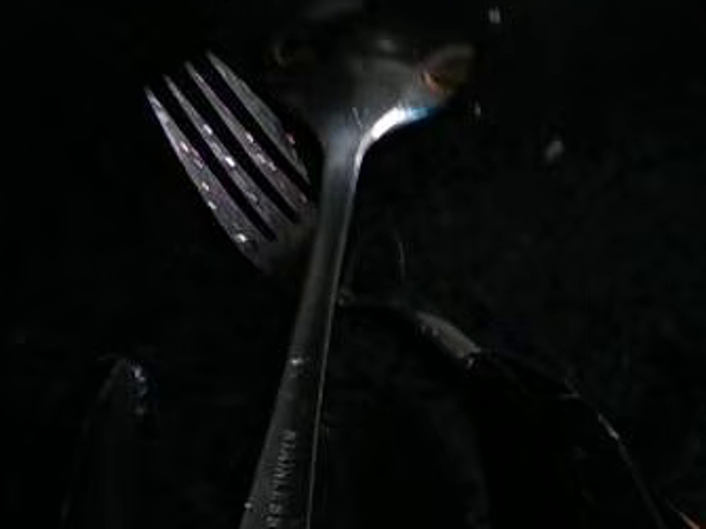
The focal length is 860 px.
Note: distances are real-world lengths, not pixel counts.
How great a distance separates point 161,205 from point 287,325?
32 millimetres

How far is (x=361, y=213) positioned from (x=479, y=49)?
0.04m

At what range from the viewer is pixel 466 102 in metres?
0.15

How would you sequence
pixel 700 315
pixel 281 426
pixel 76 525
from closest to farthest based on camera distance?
pixel 76 525 < pixel 281 426 < pixel 700 315

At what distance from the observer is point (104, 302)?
127 mm

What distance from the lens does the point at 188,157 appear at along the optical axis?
14.3 centimetres

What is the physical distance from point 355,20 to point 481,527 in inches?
3.71

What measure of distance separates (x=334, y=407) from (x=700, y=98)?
0.10 m

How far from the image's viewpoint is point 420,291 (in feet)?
0.43

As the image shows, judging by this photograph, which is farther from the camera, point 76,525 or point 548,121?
point 548,121

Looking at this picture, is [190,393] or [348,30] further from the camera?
[348,30]

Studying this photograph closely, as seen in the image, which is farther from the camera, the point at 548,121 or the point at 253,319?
the point at 548,121

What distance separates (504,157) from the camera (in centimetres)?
15.2

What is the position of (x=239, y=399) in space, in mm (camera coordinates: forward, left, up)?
(116, 16, -18)

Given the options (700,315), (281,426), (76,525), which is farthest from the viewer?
(700,315)

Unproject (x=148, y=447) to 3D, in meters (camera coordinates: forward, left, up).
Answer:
(0.112, 0.027, -0.024)

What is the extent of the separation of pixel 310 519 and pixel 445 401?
1.03 inches

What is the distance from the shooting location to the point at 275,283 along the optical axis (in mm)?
128

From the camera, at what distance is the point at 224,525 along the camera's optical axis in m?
0.10

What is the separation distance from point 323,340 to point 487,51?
0.07 m

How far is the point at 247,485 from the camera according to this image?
0.11m

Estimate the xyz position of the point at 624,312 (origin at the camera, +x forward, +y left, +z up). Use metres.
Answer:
(0.142, -0.042, -0.008)

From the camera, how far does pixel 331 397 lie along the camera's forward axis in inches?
4.59
